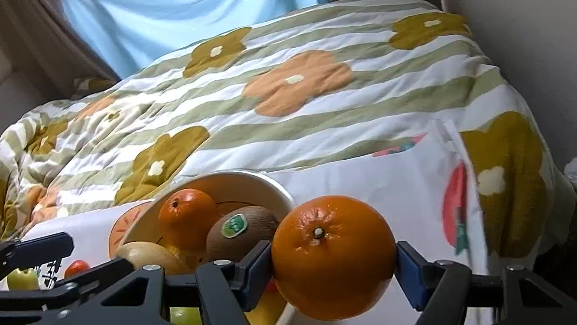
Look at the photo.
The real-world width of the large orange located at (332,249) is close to 4.9 cm.
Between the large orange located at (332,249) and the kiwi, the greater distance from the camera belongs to the kiwi.
